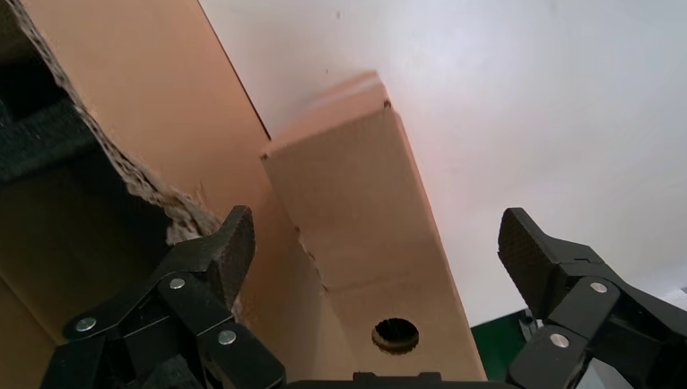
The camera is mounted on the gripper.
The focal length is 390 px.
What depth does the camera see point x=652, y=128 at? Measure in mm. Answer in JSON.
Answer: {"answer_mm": 327}
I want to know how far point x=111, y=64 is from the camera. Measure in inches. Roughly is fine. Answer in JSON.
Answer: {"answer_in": 7}
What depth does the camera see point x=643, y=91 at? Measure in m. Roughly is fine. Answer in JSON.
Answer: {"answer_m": 0.31}
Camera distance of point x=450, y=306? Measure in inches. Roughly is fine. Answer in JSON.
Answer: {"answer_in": 6}
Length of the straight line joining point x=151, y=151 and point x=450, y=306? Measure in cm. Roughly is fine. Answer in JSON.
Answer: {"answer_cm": 15}
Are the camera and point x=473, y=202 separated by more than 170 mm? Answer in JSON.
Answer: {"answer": true}
